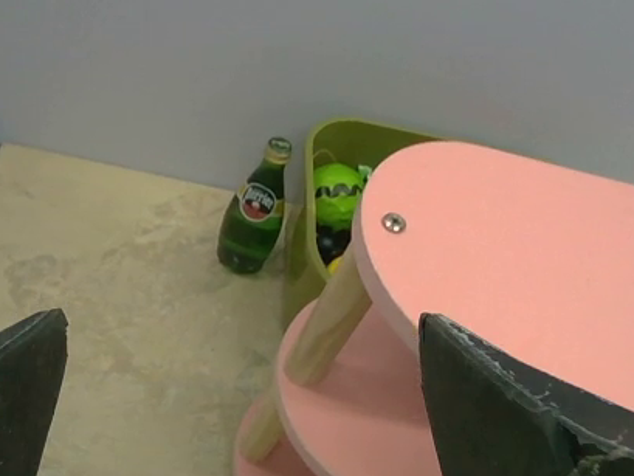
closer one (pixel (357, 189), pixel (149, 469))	pixel (149, 469)
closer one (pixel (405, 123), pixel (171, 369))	pixel (171, 369)
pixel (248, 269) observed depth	719 millimetres
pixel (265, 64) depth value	669 millimetres
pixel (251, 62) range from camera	667 millimetres
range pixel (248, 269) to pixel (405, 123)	256 millimetres
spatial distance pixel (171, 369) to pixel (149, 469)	103 millimetres
